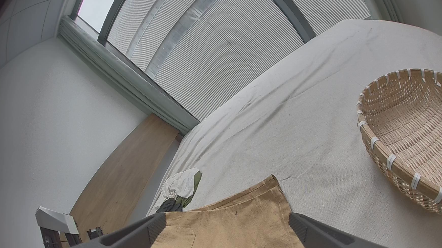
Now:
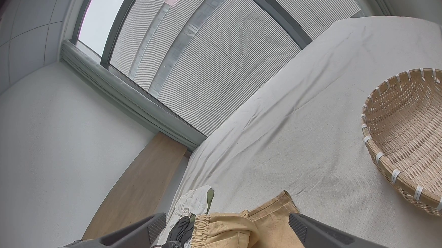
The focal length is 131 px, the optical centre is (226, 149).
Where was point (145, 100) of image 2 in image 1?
[140, 79]
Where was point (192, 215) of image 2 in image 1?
[178, 197]
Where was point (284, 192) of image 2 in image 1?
[271, 176]
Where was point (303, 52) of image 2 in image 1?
[305, 45]
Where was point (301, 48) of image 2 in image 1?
[304, 41]
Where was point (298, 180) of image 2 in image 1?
[287, 166]
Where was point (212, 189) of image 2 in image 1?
[200, 172]
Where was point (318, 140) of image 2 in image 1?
[311, 128]
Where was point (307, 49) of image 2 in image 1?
[310, 42]
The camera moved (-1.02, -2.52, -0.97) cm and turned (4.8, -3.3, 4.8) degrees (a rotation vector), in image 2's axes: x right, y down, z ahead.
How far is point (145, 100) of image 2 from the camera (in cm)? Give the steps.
Same point in image 1: (140, 79)
Lens distortion: too large to triangulate
Estimated depth ≈ 118.0 cm
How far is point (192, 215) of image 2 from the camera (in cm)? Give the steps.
Same point in image 1: (178, 197)
Lens distortion: too large to triangulate
Estimated depth ≈ 57.2 cm
